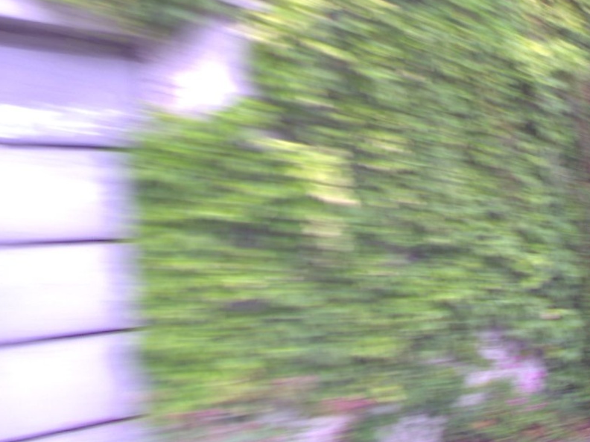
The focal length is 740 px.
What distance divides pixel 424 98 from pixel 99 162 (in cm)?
200

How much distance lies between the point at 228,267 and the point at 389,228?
112 cm

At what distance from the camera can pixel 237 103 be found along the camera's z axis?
3770mm

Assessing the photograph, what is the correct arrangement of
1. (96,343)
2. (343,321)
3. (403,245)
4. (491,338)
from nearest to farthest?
(96,343), (343,321), (403,245), (491,338)

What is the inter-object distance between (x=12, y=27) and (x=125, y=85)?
1.77 feet

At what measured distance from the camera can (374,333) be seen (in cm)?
433

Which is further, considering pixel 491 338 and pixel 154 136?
pixel 491 338

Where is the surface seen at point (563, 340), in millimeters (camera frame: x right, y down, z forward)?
(2061, 881, 5558)

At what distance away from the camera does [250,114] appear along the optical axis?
3.76 m

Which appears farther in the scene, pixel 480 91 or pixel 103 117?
pixel 480 91

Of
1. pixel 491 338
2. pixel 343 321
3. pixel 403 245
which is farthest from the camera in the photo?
pixel 491 338

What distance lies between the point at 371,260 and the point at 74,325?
5.71 ft

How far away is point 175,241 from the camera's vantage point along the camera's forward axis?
362 centimetres

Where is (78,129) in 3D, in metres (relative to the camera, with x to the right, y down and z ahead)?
(-0.99, -0.40, 3.47)

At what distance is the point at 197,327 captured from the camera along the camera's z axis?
3.63 meters

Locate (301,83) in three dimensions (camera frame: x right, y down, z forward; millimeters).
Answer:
(36, -693, 3920)

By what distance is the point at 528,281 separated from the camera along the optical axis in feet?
17.3

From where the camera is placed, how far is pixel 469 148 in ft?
16.2

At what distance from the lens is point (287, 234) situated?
398cm

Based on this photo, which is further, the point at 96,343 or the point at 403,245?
the point at 403,245

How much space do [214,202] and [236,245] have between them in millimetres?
243

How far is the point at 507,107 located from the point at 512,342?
1.66 metres

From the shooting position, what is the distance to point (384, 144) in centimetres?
438
